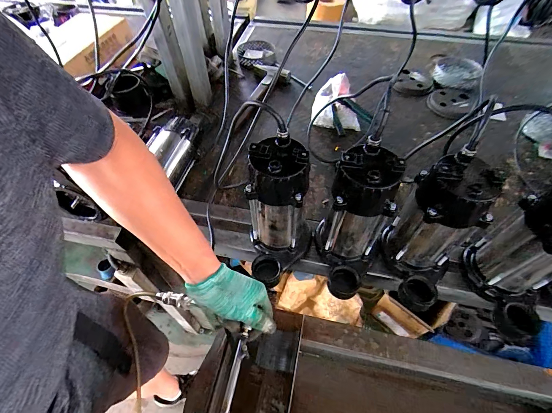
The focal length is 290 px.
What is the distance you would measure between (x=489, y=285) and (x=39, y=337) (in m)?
0.619

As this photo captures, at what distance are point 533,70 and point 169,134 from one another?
4.253 feet

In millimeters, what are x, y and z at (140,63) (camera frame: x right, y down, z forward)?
(-399, -422, 857)

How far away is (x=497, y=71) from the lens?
1068 mm

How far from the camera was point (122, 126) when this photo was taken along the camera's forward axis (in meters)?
0.376

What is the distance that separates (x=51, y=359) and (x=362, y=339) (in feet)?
1.366

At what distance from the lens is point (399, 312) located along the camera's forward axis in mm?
1060

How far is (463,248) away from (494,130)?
403 mm

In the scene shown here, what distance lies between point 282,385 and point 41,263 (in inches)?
14.57

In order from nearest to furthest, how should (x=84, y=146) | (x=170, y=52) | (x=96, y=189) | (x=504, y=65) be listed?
(x=84, y=146) < (x=96, y=189) < (x=170, y=52) < (x=504, y=65)

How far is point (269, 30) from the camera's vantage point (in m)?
1.145

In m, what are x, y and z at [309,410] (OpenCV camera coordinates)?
(0.070, 0.430, 0.613)

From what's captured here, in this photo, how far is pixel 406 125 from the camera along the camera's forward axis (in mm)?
842

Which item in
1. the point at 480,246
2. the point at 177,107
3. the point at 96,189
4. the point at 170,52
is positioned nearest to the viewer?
the point at 96,189

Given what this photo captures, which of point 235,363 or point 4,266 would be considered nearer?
point 4,266

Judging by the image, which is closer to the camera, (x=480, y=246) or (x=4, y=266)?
(x=4, y=266)

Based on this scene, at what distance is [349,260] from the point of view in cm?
53.9

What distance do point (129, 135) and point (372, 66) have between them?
976mm

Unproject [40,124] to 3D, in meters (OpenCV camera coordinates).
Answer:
(-0.198, -0.069, 0.244)

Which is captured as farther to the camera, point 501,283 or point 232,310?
point 501,283

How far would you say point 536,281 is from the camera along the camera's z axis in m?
0.457

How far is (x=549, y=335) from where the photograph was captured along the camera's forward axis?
3.355ft

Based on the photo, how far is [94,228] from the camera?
61.5cm
